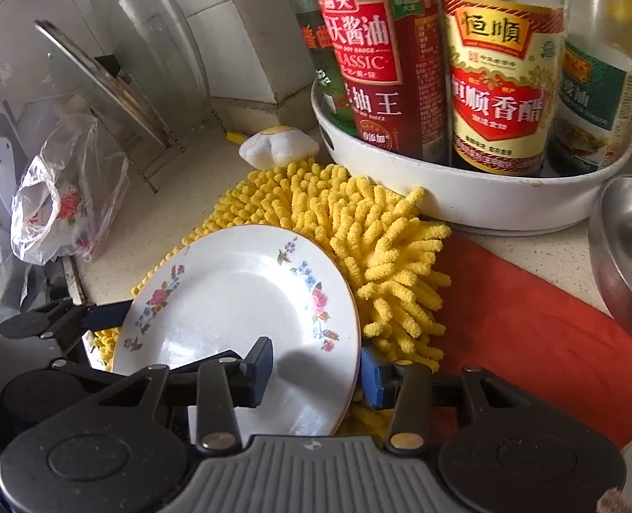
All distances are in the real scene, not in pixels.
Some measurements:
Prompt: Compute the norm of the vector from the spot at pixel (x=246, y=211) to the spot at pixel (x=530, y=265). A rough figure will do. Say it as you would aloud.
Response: twenty-one centimetres

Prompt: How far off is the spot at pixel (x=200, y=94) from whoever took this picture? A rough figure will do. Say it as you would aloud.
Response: thirty-one centimetres

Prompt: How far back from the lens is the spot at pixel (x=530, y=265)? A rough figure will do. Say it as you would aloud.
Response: seventeen centimetres

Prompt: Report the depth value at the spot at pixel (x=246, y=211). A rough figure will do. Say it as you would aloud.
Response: twenty-five centimetres

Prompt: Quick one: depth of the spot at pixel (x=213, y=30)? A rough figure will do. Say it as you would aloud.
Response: twenty-six centimetres

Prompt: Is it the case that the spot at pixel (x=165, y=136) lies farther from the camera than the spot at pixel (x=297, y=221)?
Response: yes

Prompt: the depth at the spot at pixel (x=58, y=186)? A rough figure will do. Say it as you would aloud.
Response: twenty-seven centimetres

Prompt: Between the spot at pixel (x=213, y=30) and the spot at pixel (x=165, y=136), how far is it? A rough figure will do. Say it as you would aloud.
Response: thirteen centimetres

